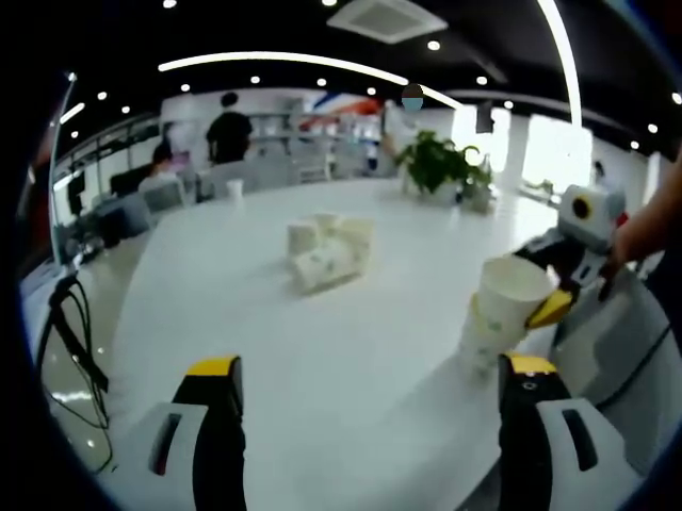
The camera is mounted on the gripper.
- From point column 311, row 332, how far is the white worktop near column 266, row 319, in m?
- 0.068 meters
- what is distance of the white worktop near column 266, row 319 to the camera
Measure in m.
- 0.281 meters
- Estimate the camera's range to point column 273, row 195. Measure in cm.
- 92.2 centimeters
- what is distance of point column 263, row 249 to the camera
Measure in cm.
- 45.9 centimeters
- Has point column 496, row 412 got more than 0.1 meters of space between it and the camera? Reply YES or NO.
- YES
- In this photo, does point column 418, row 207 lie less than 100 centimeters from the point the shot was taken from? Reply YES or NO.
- YES
